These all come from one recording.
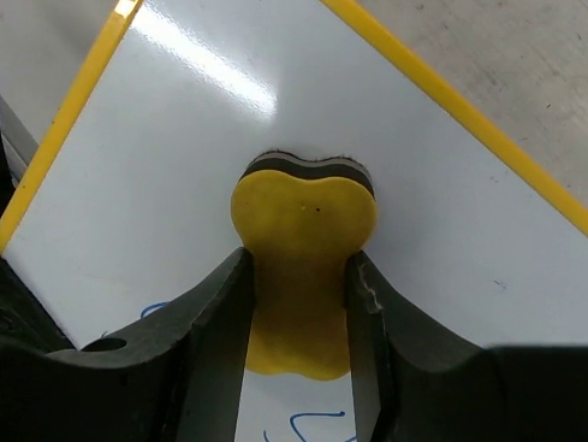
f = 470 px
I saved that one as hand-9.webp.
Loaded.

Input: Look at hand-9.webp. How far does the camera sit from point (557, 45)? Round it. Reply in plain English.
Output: About 19 centimetres from the camera.
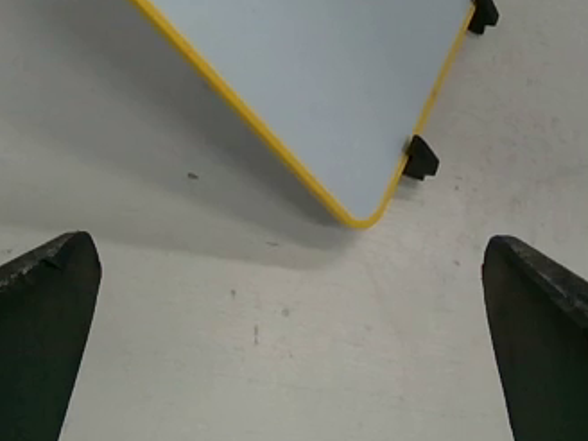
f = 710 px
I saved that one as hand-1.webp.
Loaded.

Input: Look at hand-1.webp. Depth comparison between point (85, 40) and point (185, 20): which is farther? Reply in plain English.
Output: Point (85, 40).
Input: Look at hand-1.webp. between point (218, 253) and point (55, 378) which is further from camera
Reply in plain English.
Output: Point (218, 253) is the farther one.
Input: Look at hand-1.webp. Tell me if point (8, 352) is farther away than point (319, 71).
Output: no
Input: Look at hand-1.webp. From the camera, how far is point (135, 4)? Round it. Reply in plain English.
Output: Point (135, 4) sits about 32 centimetres away.
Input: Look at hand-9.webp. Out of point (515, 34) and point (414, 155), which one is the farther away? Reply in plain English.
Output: My answer is point (515, 34).
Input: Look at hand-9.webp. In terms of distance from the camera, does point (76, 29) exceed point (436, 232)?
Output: yes
